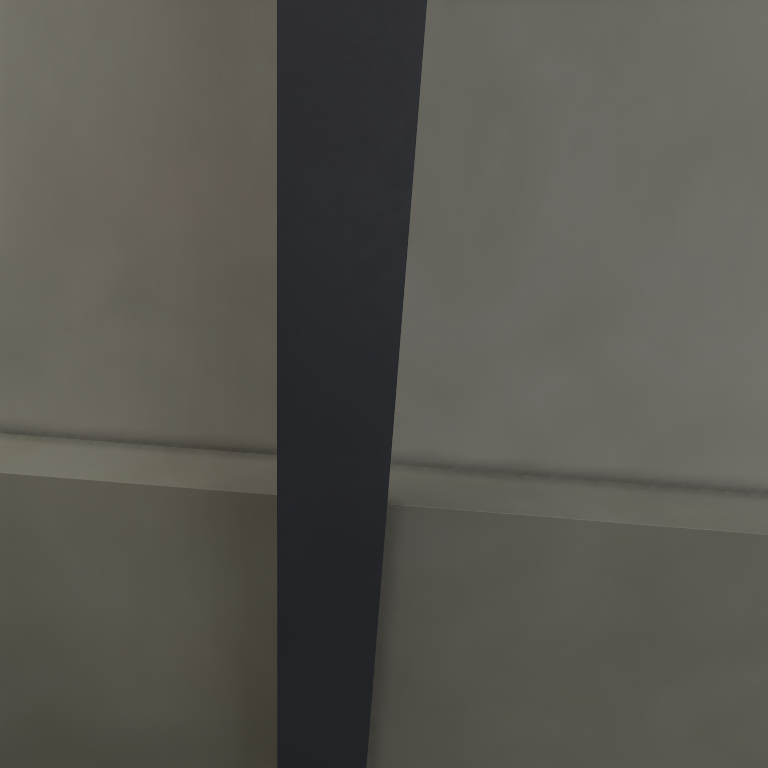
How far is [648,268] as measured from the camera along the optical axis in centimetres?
91.1

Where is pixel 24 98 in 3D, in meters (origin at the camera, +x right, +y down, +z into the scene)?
(-0.717, -0.569, 0.867)

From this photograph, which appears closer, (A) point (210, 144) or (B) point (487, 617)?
(A) point (210, 144)

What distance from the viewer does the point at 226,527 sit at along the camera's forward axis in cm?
91.4

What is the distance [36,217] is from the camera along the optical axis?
929 mm

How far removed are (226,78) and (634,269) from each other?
2.969 feet

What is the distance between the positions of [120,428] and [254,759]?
2.942ft

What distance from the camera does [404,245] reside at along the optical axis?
0.593 metres

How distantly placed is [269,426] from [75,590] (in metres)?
0.555

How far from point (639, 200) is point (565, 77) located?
0.906 ft

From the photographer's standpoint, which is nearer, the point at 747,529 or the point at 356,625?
the point at 356,625

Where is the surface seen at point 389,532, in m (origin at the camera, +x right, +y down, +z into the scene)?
(0.011, 0.308, 0.902)

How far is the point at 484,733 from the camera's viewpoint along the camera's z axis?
104.4 cm

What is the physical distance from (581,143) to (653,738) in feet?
4.409

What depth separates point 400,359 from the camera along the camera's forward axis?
984 mm

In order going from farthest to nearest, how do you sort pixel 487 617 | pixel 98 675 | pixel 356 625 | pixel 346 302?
1. pixel 98 675
2. pixel 487 617
3. pixel 356 625
4. pixel 346 302

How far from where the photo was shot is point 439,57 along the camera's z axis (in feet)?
2.695

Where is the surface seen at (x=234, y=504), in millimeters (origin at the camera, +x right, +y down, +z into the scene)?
(-308, 249, 898)

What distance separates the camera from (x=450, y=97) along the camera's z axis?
0.839m

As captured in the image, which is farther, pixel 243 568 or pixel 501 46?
pixel 243 568

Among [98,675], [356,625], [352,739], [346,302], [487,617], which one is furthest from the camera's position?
[98,675]

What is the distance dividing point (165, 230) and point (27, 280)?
13.53 inches

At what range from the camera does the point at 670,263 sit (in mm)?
906
